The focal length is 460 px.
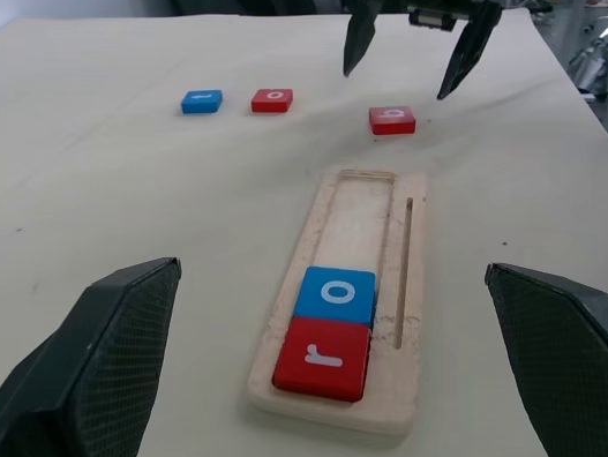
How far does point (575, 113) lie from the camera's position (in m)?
0.349

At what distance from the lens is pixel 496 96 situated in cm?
38.2

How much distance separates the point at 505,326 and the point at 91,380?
80mm

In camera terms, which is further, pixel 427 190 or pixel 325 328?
pixel 427 190

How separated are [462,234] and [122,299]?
0.629ft

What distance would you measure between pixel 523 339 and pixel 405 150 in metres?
0.237

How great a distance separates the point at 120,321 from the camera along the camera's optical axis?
69 millimetres

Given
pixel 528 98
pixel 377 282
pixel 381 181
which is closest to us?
pixel 377 282

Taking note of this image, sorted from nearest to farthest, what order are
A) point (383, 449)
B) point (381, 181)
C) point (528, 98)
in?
1. point (383, 449)
2. point (381, 181)
3. point (528, 98)

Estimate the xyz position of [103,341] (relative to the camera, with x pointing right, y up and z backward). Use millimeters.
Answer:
(-29, -16, -64)

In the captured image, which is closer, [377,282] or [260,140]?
[377,282]

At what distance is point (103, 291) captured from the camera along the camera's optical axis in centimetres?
7.5

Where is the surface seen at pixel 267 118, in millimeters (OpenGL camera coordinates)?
(-30, 89, -371)

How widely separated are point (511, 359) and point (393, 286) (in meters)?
0.103

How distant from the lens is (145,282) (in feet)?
0.265

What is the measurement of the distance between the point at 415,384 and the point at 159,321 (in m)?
0.101

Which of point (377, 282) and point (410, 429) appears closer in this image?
point (410, 429)

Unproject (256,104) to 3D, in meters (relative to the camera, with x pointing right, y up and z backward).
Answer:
(-0.038, 0.101, -0.374)

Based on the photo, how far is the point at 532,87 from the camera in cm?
39.5

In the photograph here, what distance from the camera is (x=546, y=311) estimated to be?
0.078 meters

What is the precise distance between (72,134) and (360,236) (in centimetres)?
26.6

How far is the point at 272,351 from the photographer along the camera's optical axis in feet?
0.564

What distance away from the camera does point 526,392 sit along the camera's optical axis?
86mm
